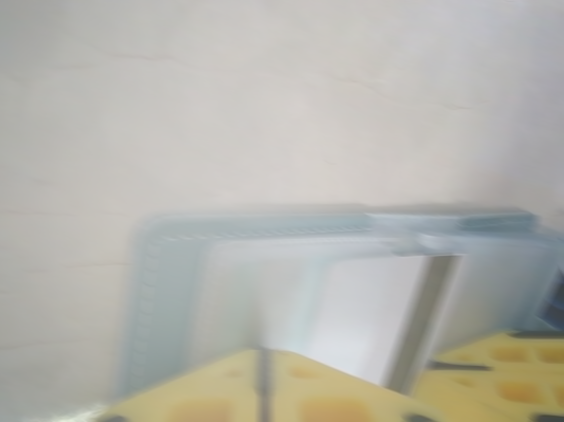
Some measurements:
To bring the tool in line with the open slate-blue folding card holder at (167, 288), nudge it left.
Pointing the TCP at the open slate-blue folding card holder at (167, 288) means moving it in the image up.
